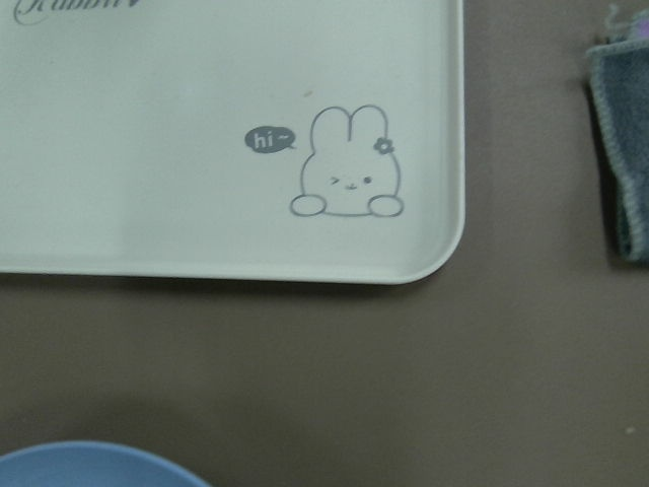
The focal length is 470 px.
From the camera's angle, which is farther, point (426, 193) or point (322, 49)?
point (322, 49)

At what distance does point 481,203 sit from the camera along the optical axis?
254mm

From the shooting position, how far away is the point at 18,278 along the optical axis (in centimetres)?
27.5

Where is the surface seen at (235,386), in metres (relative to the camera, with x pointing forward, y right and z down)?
(0.249, -0.048, 0.077)

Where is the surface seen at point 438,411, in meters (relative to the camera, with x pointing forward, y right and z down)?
(0.237, 0.057, 0.086)

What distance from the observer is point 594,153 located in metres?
0.251

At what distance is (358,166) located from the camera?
264mm

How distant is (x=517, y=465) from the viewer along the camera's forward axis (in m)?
0.229

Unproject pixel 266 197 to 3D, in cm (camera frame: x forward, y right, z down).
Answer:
(26.6, -3.4, -2.5)

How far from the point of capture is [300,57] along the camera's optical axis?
11.08 inches

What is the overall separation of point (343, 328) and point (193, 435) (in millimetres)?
97

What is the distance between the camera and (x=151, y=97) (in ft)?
0.943

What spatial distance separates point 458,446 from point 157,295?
0.586ft

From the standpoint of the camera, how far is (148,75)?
0.291m

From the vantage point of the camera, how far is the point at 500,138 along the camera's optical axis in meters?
0.259

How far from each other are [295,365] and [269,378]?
0.051 ft

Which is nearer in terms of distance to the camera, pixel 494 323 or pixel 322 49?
pixel 494 323

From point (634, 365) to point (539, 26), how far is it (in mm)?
192

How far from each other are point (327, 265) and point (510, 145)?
0.395ft

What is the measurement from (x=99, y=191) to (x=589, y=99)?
0.285 m

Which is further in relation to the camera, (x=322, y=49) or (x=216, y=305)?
(x=322, y=49)
